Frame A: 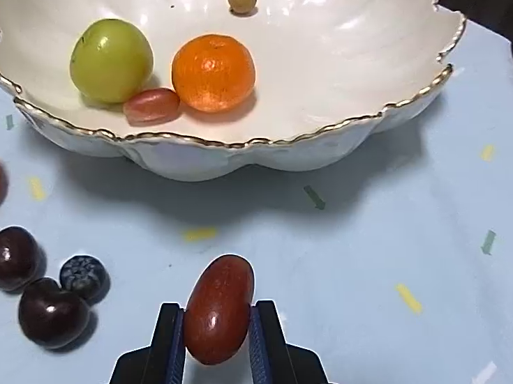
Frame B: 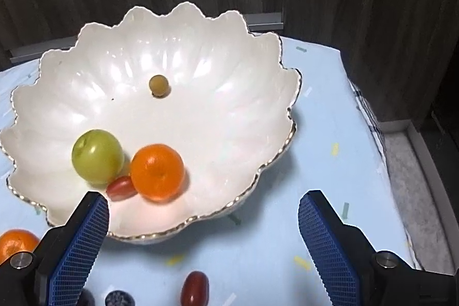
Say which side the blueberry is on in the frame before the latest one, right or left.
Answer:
left
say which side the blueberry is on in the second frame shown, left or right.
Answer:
left
